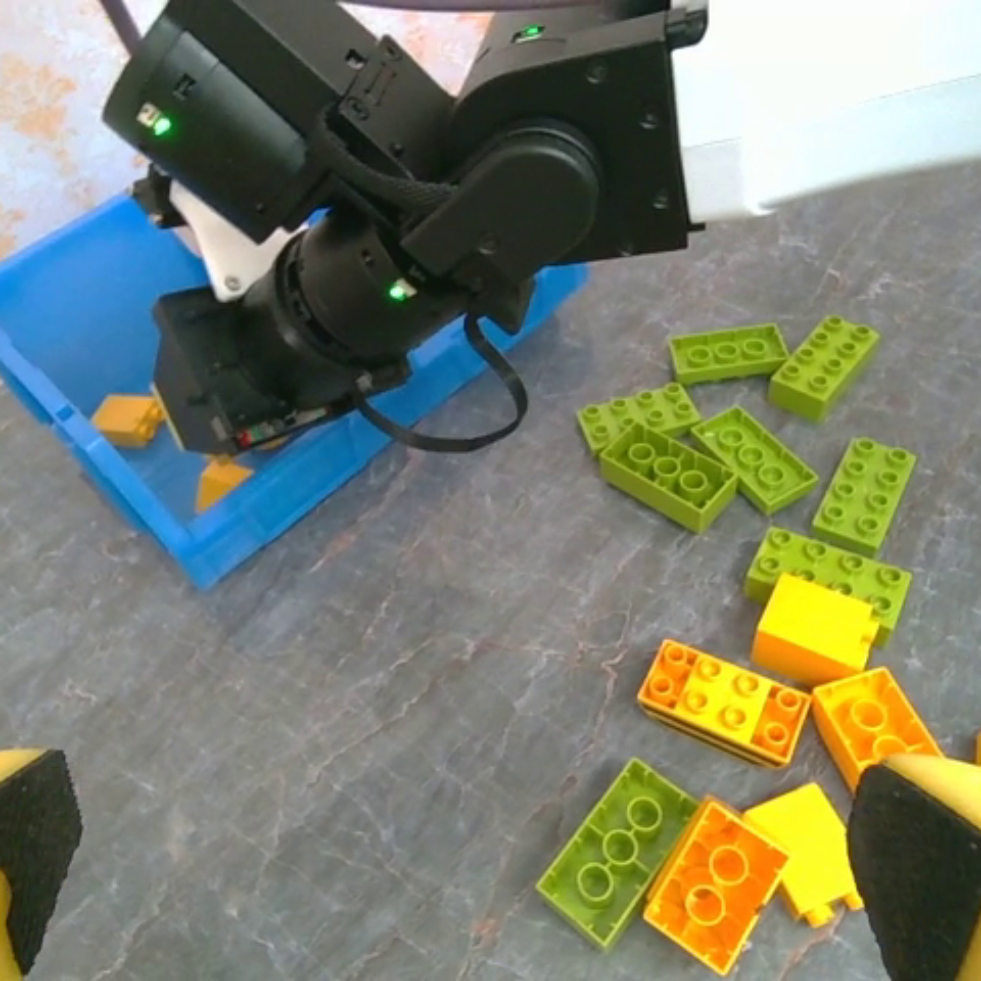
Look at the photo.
To come in line with the gripper, the orange block at (720, 877) has to travel across the image to the left.
to line up with the gripper, the green brick at (608, 867) should go in the frame to the left.
